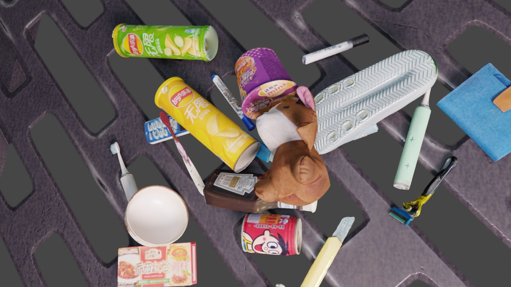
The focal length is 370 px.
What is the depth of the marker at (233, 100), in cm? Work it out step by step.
Edge pixels: (212, 74), (253, 129)
True span across the view ≈ 13.6 cm
Span in pixels = sqrt((253 - 212)^2 + (129 - 74)^2) = 69 px
Depth = focal length * true span / span in pixels = 370 * 13.6 / 69 = 72.9 cm
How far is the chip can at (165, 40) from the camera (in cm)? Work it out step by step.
Edge pixels: (112, 40), (218, 43)
True span across the view ≈ 22.2 cm
Span in pixels = sqrt((218 - 112)^2 + (43 - 40)^2) = 106 px
Depth = focal length * true span / span in pixels = 370 * 22.2 / 106 = 77.5 cm
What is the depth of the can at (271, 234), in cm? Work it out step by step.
Edge pixels: (241, 234), (302, 234)
True span across the view ≈ 10.4 cm
Span in pixels = 302 - 241 = 61 px
Depth = focal length * true span / span in pixels = 370 * 10.4 / 61 = 63.1 cm
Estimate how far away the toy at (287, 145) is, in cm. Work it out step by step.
Edge pixels: (296, 88), (317, 200)
True span across the view ≈ 18.4 cm
Span in pixels = sqrt((317 - 296)^2 + (200 - 88)^2) = 114 px
Depth = focal length * true span / span in pixels = 370 * 18.4 / 114 = 59.7 cm
